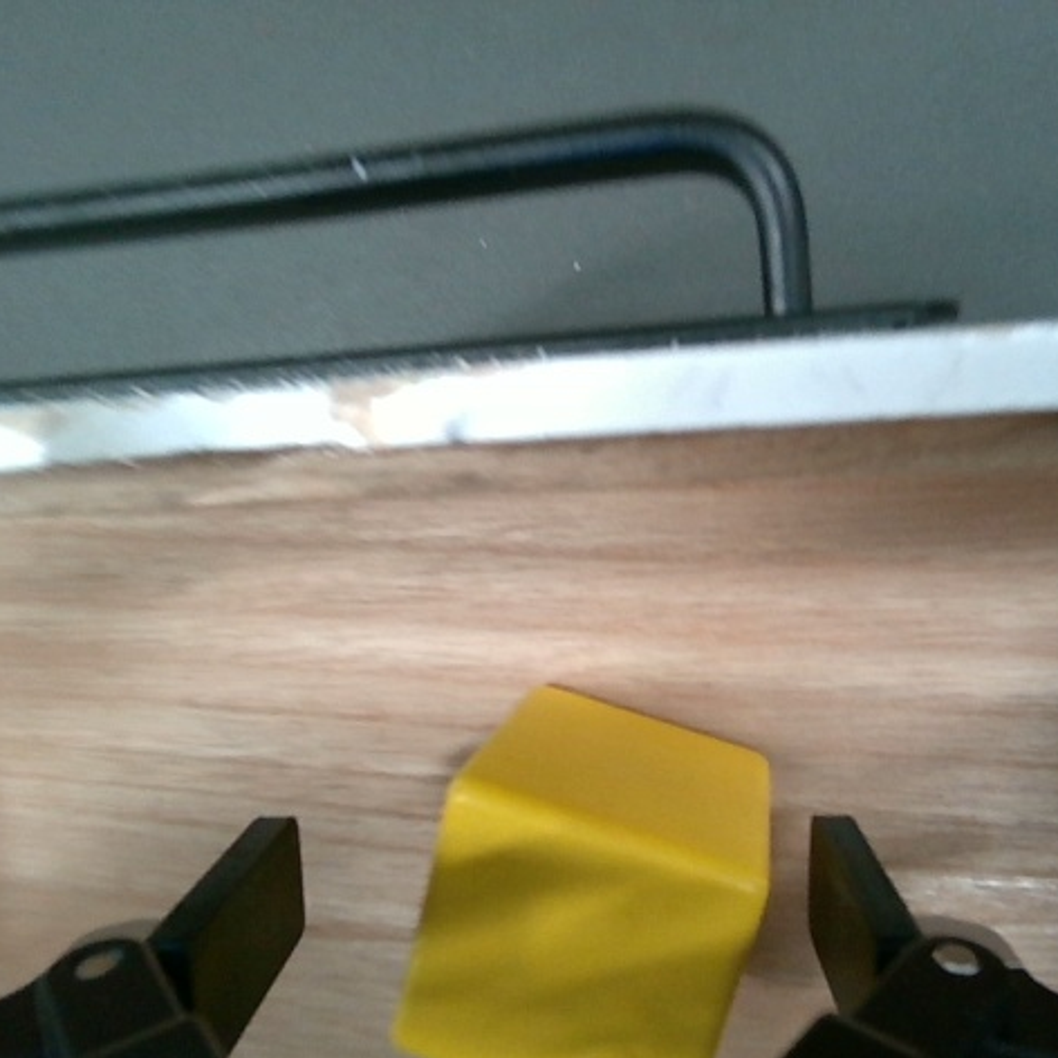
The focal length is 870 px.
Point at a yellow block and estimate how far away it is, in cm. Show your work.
Position in the image: (597, 897)
Endpoints: (436, 864), (753, 935)
Size in the image = √((753 − 436)² + (935 − 864)²) = 325 px
Physical size ≈ 4.8 cm
Depth = focal length × physical size / size in the image = 870 × 4.8 / 325 = 12.8 cm
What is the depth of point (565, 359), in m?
0.09
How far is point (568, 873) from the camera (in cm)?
12.6
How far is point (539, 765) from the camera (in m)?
0.14
